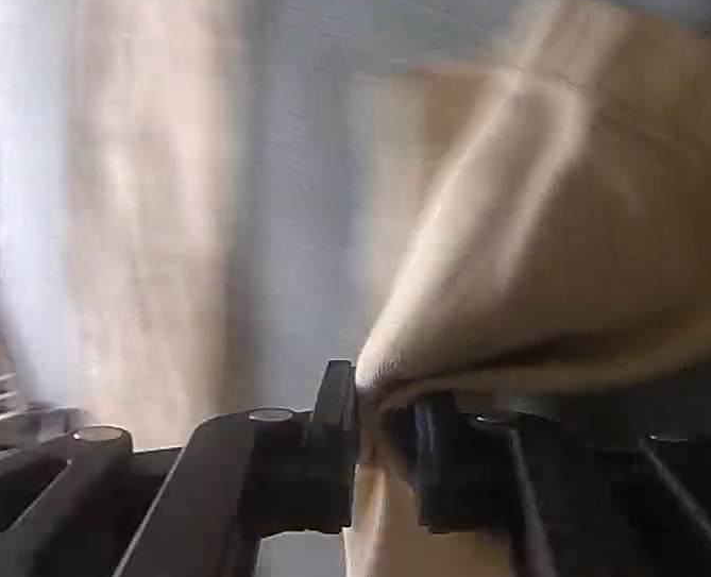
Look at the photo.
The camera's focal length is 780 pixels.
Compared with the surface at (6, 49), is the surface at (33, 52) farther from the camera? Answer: Nope
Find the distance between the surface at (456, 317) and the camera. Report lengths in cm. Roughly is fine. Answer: Estimated at 11 centimetres.
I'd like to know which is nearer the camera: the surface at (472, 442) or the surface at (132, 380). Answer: the surface at (472, 442)
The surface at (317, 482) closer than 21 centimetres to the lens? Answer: Yep
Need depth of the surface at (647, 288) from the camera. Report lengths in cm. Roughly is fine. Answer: It's roughly 10 centimetres from the lens.
